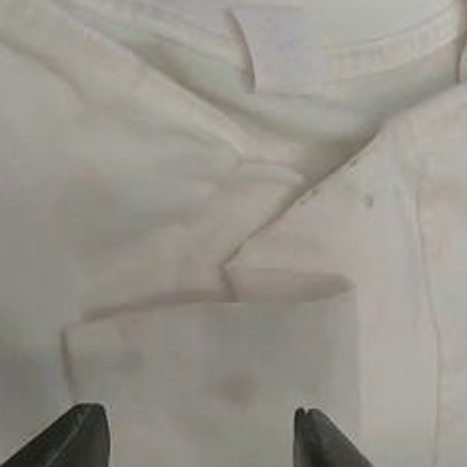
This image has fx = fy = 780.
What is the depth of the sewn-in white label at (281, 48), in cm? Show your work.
True size ≈ 2.7 cm
Edge pixels: (269, 7), (296, 96)
Size in the image = √((296 - 269)² + (96 - 7)²) = 93 px
Depth = focal length · true size / size in the image = 780 · 2.7 / 93 = 22.6 cm
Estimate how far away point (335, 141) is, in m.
0.252
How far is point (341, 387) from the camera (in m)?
0.261
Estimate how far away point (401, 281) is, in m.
0.271
